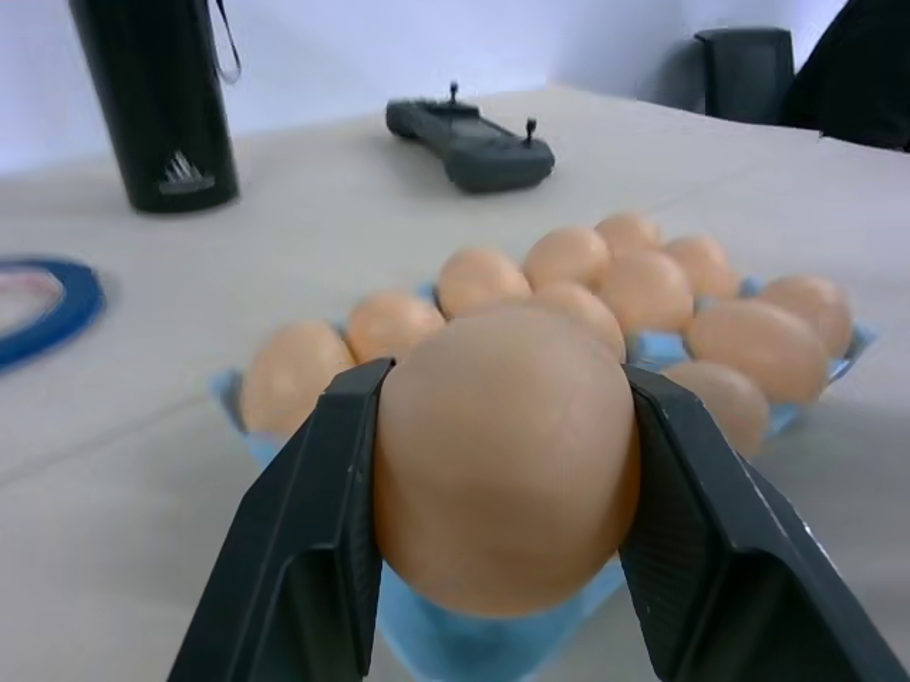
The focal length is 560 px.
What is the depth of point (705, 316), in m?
0.202
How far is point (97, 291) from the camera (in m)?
0.306
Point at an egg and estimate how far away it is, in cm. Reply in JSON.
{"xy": [506, 465], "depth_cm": 6.9}
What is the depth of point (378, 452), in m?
0.076
